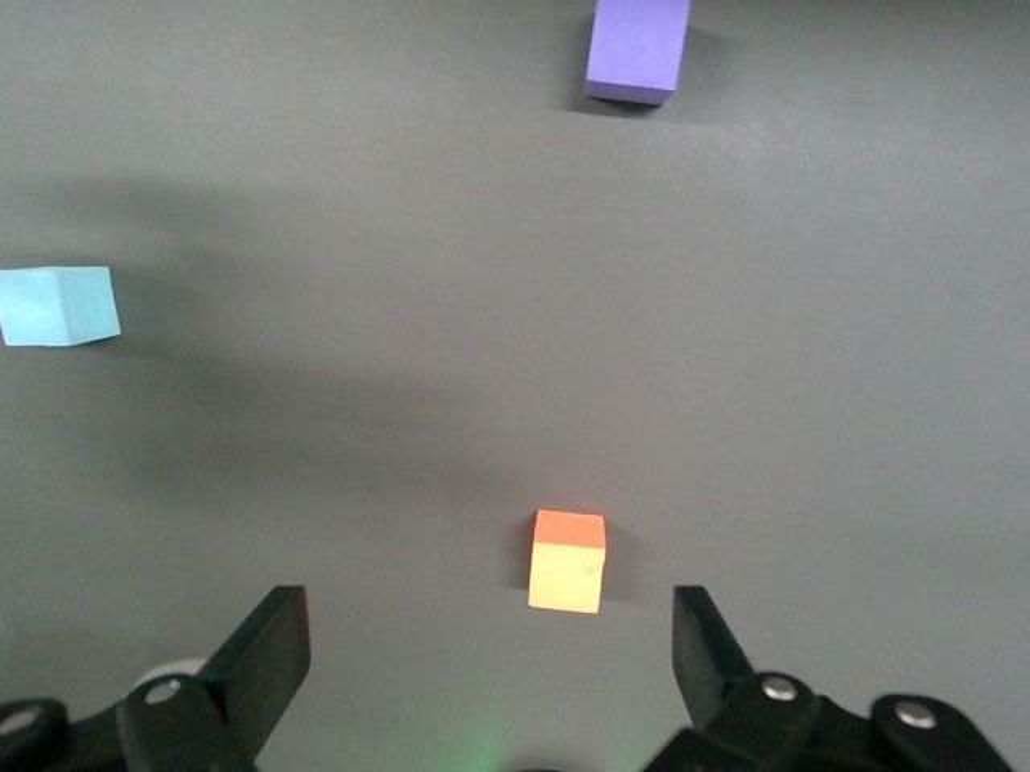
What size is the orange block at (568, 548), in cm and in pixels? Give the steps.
Actual span ≈ 8.4 cm
Edges: (563, 610), (572, 512)
Span in pixels = √((572 - 563)² + (610 - 512)²) = 98 px
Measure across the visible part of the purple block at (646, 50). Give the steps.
Actual span ≈ 6.3 cm
Edges: (589, 42), (682, 55)
Span in pixels = √((682 - 589)² + (55 - 42)²) = 94 px
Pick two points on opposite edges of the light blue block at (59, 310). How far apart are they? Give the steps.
Actual span ≈ 6.4 cm
Edges: (58, 267), (60, 345)
Span in pixels = √((60 - 58)² + (345 - 267)²) = 78 px
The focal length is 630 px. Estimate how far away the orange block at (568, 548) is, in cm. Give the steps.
Distance = focal length · actual span / span in pixels = 630 · 8.4 / 98 = 54.0 cm
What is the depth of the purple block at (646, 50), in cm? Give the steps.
Distance = focal length · actual span / span in pixels = 630 · 6.3 / 94 = 42.2 cm
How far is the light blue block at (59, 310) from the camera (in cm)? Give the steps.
Distance = focal length · actual span / span in pixels = 630 · 6.4 / 78 = 51.7 cm
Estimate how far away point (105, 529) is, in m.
0.616
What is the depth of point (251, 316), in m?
0.548
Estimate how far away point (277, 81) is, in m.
0.496
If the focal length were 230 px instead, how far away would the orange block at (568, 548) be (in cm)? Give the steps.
Distance = focal length · actual span / span in pixels = 230 · 8.4 / 98 = 19.7 cm
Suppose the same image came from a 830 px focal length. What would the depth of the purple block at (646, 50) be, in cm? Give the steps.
Distance = focal length · actual span / span in pixels = 830 · 6.3 / 94 = 55.6 cm
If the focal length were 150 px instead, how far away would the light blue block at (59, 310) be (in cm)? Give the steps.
Distance = focal length · actual span / span in pixels = 150 · 6.4 / 78 = 12.3 cm
